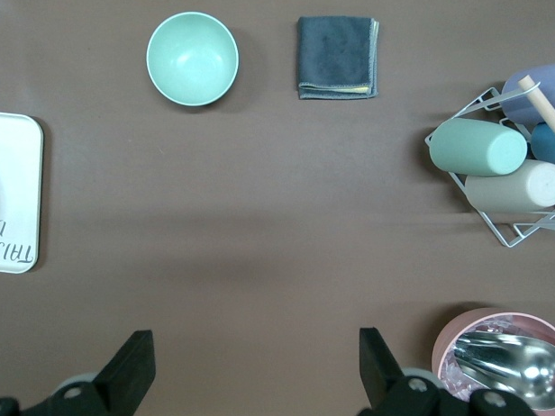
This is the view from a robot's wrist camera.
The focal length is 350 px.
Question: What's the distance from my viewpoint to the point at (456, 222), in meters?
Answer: 0.566 meters from the camera.

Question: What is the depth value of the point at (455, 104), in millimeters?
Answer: Depth: 550 millimeters.

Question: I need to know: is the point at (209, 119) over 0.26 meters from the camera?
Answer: Yes.

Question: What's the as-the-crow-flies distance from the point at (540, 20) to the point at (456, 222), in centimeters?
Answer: Roughly 33.9 centimeters in a straight line.

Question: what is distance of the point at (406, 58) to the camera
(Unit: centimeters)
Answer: The depth is 54.7 centimeters.

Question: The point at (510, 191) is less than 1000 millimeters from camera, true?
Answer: Yes.

